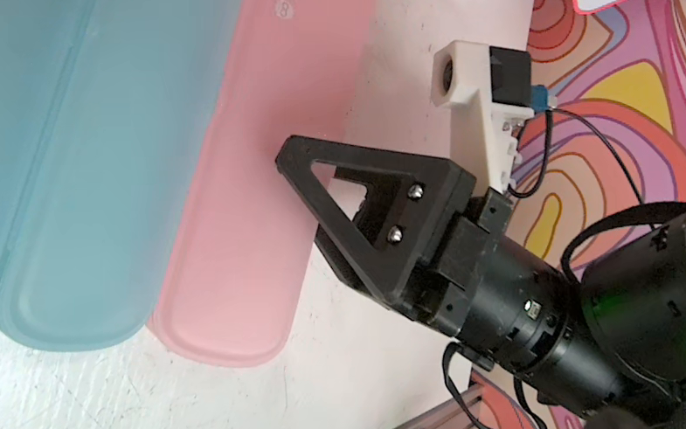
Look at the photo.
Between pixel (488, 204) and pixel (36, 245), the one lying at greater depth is pixel (488, 204).
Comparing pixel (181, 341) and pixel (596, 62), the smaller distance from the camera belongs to pixel (181, 341).
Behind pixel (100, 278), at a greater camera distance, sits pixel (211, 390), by 4 inches.
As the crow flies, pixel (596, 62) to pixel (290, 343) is 24 inches.
